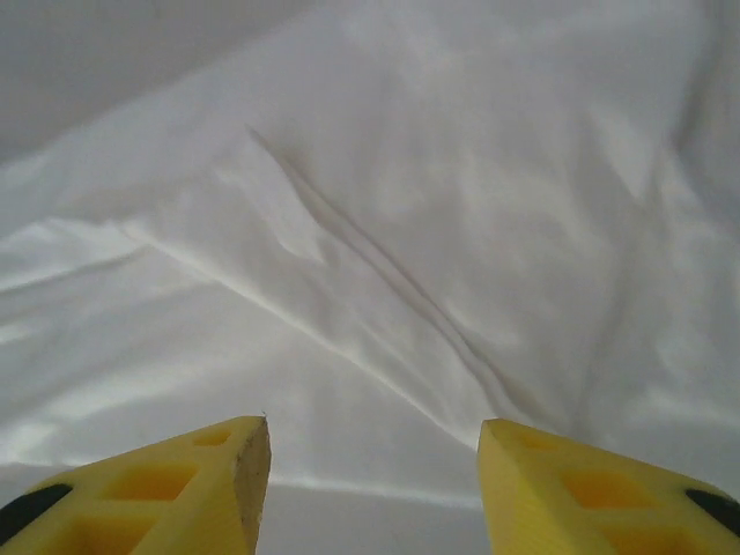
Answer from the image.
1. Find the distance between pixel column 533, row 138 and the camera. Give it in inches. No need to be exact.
I'd say 7 in.
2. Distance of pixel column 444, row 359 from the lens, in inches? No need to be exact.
I'd say 7 in.
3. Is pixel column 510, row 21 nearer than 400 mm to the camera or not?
Yep.
